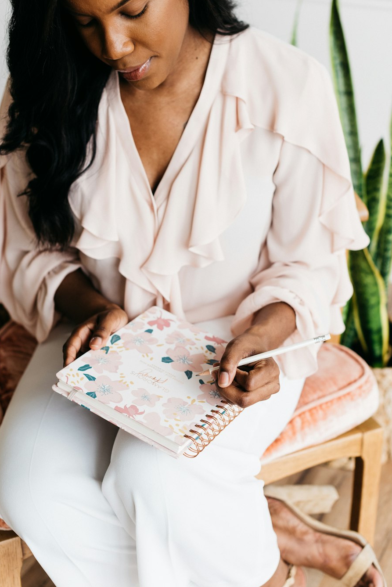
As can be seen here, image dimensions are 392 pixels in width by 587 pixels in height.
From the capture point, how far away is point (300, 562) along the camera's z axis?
51.6 inches

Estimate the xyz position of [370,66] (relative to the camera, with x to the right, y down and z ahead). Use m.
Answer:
(0.60, -0.78, 2.16)

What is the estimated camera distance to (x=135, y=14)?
98 centimetres

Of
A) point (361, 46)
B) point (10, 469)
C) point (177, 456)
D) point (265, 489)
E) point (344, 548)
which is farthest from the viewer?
point (361, 46)

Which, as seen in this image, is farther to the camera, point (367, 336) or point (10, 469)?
point (367, 336)

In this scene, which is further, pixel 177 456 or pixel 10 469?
pixel 10 469

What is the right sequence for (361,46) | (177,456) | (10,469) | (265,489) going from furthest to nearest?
(361,46) → (265,489) → (10,469) → (177,456)

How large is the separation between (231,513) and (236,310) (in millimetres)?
436

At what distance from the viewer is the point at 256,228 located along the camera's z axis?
4.09 ft

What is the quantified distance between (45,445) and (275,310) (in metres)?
0.47

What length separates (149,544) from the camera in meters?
1.02

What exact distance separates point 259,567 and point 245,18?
1.81m

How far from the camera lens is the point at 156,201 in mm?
1206

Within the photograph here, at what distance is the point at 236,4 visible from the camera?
47.7 inches

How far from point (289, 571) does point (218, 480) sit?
15.2 inches

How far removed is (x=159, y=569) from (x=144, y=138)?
775 mm

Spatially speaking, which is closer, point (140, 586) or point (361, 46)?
point (140, 586)

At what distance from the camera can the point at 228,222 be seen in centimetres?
120

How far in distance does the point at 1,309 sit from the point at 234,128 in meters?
0.76

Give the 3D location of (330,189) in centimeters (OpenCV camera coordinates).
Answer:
(26, -20, 119)

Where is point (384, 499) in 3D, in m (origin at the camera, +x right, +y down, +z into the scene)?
(0.49, 0.54, 1.67)

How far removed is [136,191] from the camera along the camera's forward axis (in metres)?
1.21

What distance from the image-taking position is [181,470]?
1010 millimetres
